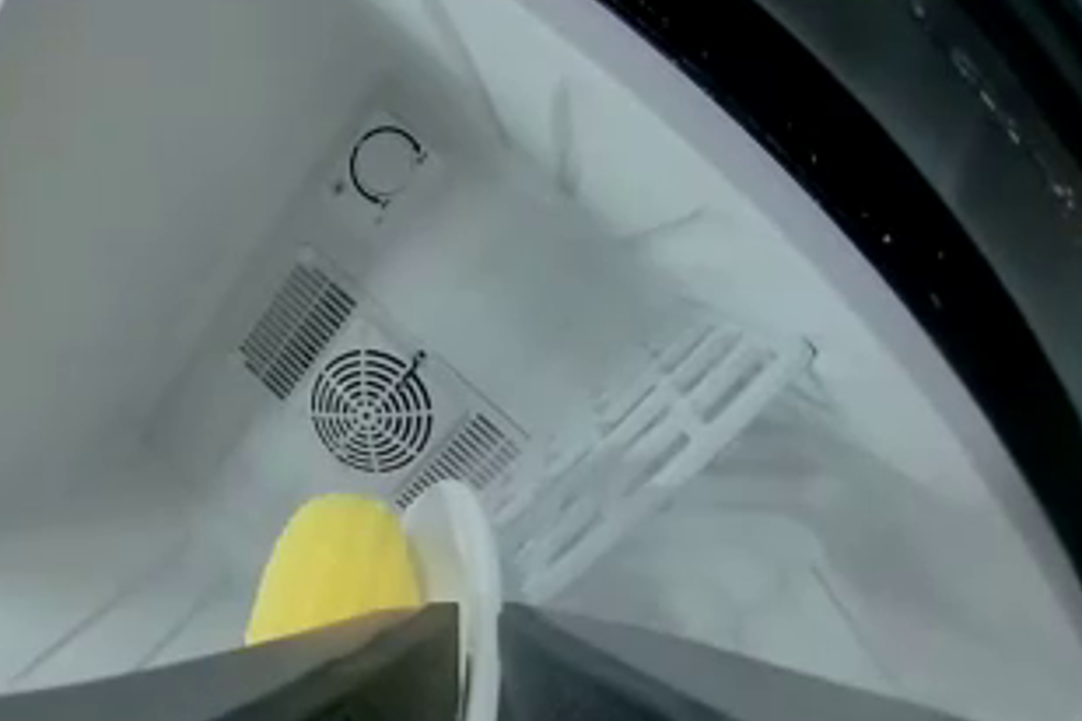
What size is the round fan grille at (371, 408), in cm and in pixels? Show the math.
Actual size ≈ 8.0 cm
Edges: (371, 351), (371, 470)
Size in pixels = 470 - 351 = 119 px
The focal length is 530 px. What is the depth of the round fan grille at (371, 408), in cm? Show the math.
Depth = focal length * actual size / size in pixels = 530 * 8.0 / 119 = 35.6 cm
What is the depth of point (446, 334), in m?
0.321
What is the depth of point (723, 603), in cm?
30.0
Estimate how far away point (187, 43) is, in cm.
18.0
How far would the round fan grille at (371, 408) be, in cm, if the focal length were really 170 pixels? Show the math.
Depth = focal length * actual size / size in pixels = 170 * 8.0 / 119 = 11.4 cm
